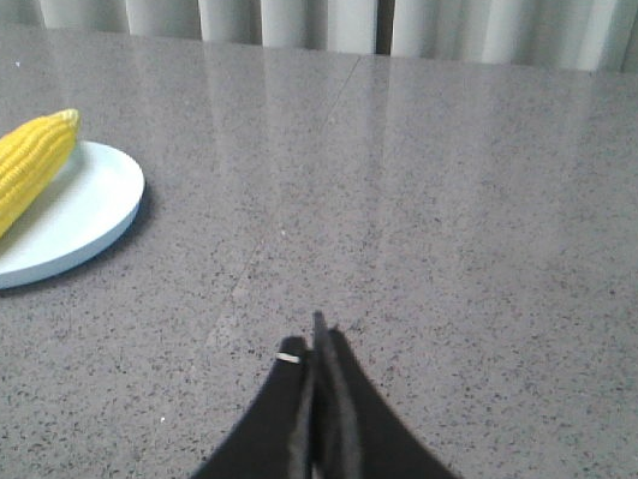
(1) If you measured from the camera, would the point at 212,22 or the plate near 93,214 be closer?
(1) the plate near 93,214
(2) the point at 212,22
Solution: (1)
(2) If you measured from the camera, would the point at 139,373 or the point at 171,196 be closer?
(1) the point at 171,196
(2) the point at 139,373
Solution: (2)
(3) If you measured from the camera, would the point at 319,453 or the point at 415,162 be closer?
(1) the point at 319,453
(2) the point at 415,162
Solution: (1)
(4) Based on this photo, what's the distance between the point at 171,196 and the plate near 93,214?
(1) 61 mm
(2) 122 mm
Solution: (1)
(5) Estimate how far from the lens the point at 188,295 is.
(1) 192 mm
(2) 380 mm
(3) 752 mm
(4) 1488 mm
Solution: (2)
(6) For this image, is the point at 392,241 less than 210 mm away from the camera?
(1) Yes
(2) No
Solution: (2)
